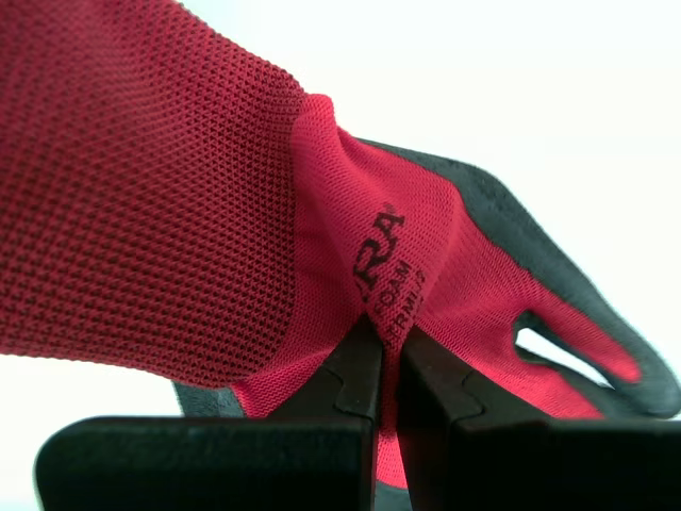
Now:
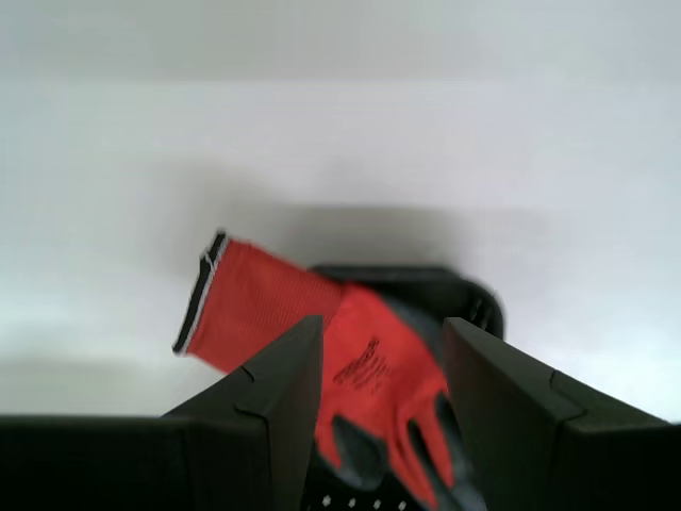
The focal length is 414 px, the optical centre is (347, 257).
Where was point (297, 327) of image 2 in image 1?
on the gripper
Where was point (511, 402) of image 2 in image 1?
on the gripper
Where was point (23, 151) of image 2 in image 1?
out of view
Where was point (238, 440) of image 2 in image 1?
on the gripper
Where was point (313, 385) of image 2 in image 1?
on the gripper
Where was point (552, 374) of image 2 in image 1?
on the gripper
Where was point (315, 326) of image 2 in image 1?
on the gripper
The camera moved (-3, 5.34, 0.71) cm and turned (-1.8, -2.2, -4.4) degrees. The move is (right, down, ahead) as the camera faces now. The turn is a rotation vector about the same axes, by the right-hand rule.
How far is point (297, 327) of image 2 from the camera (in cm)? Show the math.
Match in image 1: it moves with the camera, so can't triangulate
Depth ≈ 9.6 cm
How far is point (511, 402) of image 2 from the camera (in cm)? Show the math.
Match in image 1: it moves with the camera, so can't triangulate
Depth ≈ 7.0 cm
